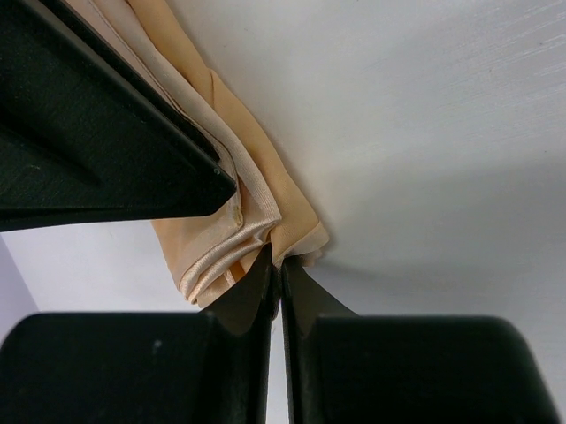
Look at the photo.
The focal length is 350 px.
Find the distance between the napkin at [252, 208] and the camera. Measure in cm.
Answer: About 13.9 cm
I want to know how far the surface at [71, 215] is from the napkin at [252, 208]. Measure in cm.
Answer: About 6.5 cm
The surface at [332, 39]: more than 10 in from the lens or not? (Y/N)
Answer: N
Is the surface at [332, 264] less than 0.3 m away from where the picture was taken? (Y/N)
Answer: Y
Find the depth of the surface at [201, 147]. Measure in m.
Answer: About 0.128 m
